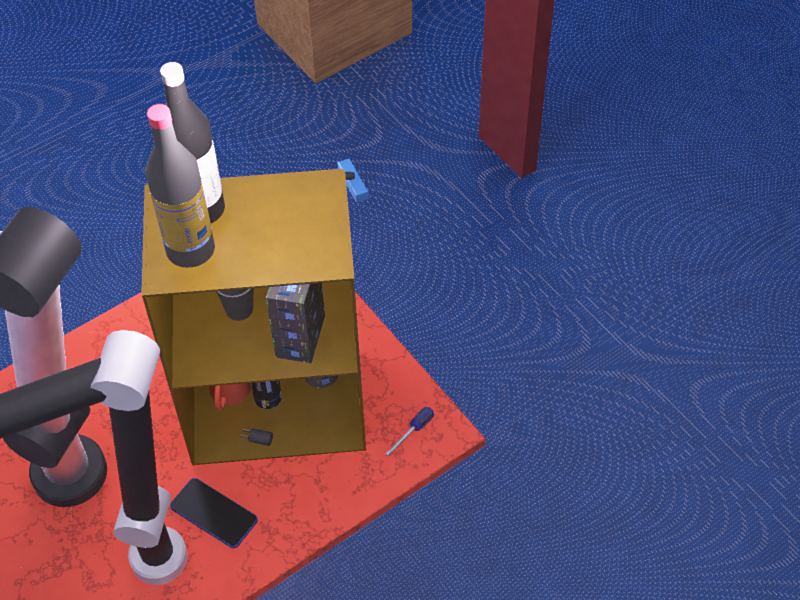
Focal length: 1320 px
- Who's farther from the camera here, point column 96, row 295 or the screwdriver at column 415, row 425?
a. the screwdriver at column 415, row 425 b. point column 96, row 295
- b
- Estimate, in the real 3D scene, the distance from the bottle at column 177, row 195 to the plug at column 259, row 436.
a. 0.68 m b. 1.33 m
- a
- Give me the depth of the bottle at column 177, row 195.
a. 2.79 m b. 1.88 m
- b
- How far is point column 303, row 389 to the box at column 296, row 320?
a. 1.50 m b. 0.21 m c. 0.78 m d. 0.41 m
- d
- Camera distance of the box at column 296, row 320?
a. 4.20 m b. 2.13 m c. 8.28 m
- b
- Distance from point column 371, row 443 to the screwdriver at column 415, row 425?
a. 0.09 m b. 0.18 m
- a
